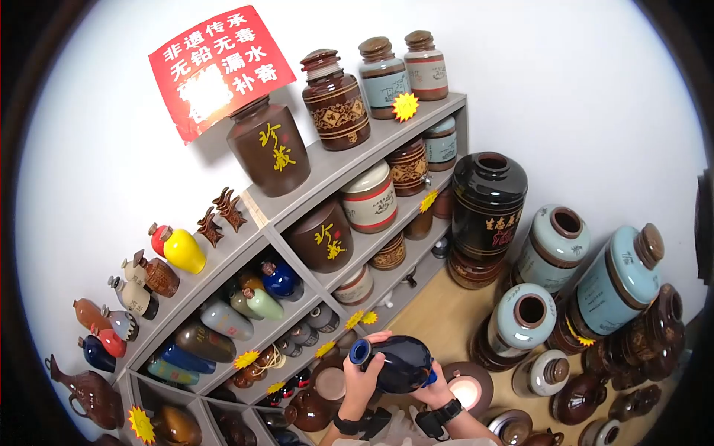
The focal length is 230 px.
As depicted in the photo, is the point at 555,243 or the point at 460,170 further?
the point at 460,170

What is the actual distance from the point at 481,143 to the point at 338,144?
33.95 inches

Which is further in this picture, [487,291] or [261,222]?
[487,291]

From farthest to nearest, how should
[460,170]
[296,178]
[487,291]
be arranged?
[487,291] > [460,170] > [296,178]

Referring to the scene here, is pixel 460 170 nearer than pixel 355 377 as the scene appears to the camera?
No

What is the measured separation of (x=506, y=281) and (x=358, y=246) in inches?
41.65

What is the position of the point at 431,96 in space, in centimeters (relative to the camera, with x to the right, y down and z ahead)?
(31.4, -62.2, 92.8)

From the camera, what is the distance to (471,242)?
3.893 ft

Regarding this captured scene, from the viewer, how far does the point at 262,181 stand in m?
0.639

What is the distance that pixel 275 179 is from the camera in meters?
0.656

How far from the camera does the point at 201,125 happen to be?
48.6 cm

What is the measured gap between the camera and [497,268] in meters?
1.267

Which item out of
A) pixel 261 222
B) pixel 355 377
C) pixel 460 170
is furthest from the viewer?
pixel 460 170

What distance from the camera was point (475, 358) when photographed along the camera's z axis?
1.041 metres

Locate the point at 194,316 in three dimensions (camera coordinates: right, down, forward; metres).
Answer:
(-0.591, 0.308, 0.585)

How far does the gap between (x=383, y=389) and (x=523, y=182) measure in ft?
3.350

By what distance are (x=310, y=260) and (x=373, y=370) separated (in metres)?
0.567

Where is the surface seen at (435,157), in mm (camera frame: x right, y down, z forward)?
(361, -361, 1103)

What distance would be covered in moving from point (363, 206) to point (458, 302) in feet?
3.673

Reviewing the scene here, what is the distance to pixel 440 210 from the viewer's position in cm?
138.5

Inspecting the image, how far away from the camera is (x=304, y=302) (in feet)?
2.831

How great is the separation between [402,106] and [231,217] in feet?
2.286

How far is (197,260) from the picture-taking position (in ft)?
1.760
